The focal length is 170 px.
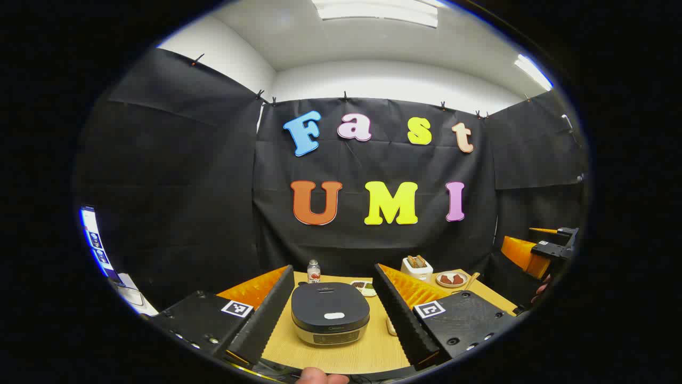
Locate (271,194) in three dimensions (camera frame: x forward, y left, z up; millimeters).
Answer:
(1010, 427, -5)

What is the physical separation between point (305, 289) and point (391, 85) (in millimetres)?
1996

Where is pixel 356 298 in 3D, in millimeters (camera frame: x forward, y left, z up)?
(393, -47, -331)

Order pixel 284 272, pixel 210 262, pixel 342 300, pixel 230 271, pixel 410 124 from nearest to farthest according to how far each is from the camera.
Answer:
pixel 284 272 → pixel 342 300 → pixel 210 262 → pixel 230 271 → pixel 410 124

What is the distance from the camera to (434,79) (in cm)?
119.1

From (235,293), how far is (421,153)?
113.4 cm

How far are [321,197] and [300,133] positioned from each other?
1.637 feet

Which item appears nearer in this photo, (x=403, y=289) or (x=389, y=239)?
(x=403, y=289)

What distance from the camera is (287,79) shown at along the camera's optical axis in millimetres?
1447

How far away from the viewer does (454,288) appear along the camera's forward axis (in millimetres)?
580

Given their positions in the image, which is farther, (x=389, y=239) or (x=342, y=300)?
(x=389, y=239)

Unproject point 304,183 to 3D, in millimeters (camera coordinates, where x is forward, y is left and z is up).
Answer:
(1027, 215, 77)

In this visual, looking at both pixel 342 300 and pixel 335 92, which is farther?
pixel 335 92

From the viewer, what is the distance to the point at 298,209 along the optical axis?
1.014 m

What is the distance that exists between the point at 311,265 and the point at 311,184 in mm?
539

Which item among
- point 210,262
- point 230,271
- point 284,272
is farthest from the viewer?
point 230,271

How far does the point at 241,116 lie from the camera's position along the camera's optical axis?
32.50 inches

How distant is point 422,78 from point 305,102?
1.334 meters

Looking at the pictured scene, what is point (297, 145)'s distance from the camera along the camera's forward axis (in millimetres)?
1040

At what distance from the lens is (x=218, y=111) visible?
2.137ft

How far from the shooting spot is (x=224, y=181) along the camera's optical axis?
2.551 ft

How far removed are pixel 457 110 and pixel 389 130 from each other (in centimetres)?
69.8

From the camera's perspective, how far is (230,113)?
29.18 inches
